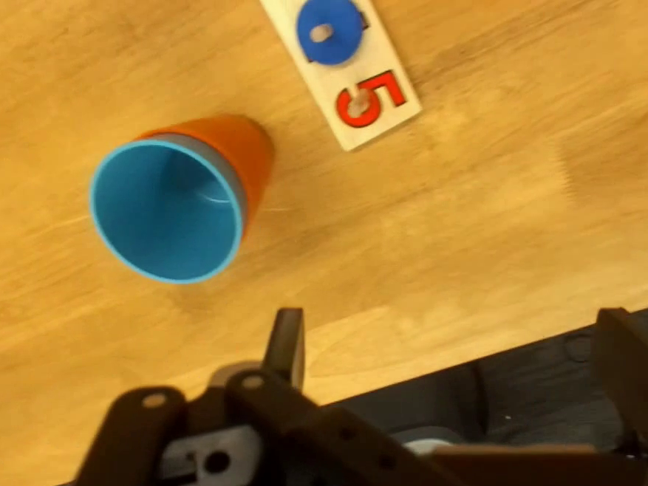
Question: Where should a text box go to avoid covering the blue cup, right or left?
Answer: right

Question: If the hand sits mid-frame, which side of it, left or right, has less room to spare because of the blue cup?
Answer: left

